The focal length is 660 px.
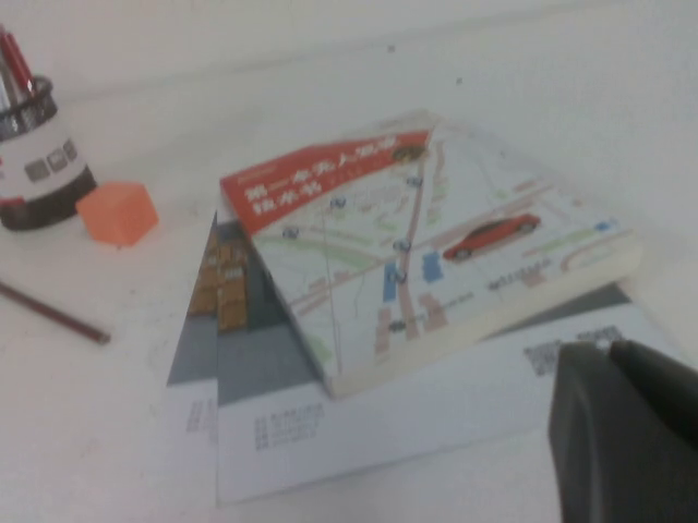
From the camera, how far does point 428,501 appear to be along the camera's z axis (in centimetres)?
26.3

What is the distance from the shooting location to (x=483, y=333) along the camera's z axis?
32.5 centimetres

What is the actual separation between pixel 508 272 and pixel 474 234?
0.041 metres

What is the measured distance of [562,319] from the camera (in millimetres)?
329

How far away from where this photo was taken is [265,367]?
1.122 ft

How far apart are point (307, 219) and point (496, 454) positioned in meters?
0.199

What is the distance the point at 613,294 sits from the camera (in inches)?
13.24

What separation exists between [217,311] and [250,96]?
0.355 m

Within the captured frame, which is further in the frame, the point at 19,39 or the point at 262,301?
the point at 19,39

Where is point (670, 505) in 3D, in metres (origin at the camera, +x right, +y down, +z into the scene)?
(0.032, 0.023, 0.065)

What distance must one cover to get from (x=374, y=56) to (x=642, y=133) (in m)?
0.327

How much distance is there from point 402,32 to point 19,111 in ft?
1.409

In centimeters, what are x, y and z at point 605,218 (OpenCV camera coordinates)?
(14.1, -2.7, 35.4)

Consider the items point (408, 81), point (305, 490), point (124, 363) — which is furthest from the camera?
point (408, 81)

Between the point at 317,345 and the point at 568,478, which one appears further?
the point at 317,345

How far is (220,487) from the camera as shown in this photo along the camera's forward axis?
288 mm

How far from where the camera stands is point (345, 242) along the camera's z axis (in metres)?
0.387

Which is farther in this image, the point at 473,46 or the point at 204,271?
the point at 473,46

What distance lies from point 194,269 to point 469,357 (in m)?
0.200

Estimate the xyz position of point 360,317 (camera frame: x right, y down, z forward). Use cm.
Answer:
(1.0, 2.4, 32.9)

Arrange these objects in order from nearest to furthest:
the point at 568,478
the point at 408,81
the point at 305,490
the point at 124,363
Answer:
the point at 568,478 < the point at 305,490 < the point at 124,363 < the point at 408,81

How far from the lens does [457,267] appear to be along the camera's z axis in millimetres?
346

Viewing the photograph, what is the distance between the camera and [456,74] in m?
0.618
